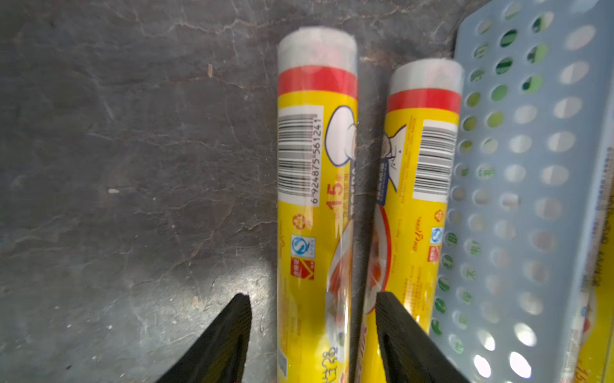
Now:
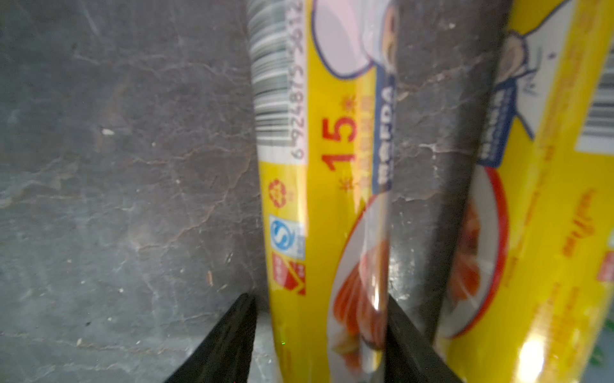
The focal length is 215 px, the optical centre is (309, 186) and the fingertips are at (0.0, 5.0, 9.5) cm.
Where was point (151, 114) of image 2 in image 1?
[154, 176]
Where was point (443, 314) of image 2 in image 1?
[365, 298]
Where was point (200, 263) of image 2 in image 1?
[188, 291]
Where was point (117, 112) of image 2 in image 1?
[124, 175]
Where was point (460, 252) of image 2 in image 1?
[371, 257]
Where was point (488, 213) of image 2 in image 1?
[381, 231]
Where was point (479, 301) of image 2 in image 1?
[381, 284]
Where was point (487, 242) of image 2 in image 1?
[382, 248]
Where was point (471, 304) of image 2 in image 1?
[378, 286]
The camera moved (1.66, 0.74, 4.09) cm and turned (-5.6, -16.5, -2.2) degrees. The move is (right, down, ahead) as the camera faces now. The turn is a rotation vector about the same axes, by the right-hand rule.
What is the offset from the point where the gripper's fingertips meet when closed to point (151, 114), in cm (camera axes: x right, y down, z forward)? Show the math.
Same point in image 1: (154, 176)
Lens distortion: small
Without the rotation = (154, 176) rotated by (5.6, 16.5, 2.2) degrees = (234, 153)
Disparity in x = 234 − 151 = 83 px
Pixels from centre = 234 − 309 = -75 px
Depth = (focal length × move right − pixels from centre × move ahead) ÷ disparity = (215 × 1.66 − (-75) × 4.09) ÷ 83 = (356.9 − (-306.75)) ÷ 83 = 663.65 ÷ 83 = 8.0 cm
Right of the camera ≈ -5.9 cm
Down from the camera ≈ -2.5 cm
Offset = (right, down, depth) − fingertips = (-5.9, -2.5, 8.0) − (0.0, 5.0, 9.5) = (-5.9, -7.5, -1.5) cm
Between the fingers? no
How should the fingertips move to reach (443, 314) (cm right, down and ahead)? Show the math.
Same point in image 1: (365, 298)
Lens distortion: small, but non-square pixels can throw off triangulation
Depth by eye ≈ 9.4 cm
Right of the camera ≈ 5.9 cm
Down from the camera ≈ 5.3 cm
Offset = (right, down, depth) − fingertips = (5.9, 5.3, 9.4) − (0.0, 5.0, 9.5) = (5.9, 0.3, -0.1) cm
Between the fingers? no
